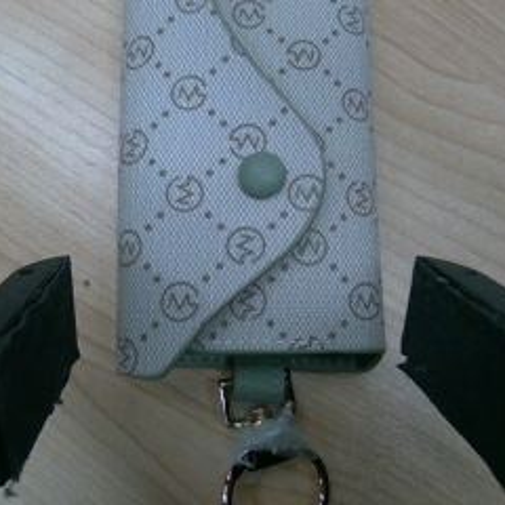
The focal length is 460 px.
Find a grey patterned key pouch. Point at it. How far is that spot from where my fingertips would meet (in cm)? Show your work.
Where the fingertips would meet: pixel (237, 278), depth: about 11.2 cm
Grey patterned key pouch: pixel (249, 287), depth: about 9.8 cm
Ahead = object depth - fingertip depth = 9.8 - 11.2 = -1.4 cm
Right of the fingertips: about 0.1 cm
Down from the fingertips: about 0.1 cm
Total distance = sqrt(ahead^2 + right^2 + down^2) = sqrt((-1.4)^2 + 0.1^2 + 0.1^2) = 1.4 cm
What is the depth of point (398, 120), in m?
0.130
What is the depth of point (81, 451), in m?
0.118
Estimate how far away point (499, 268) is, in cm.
12.5
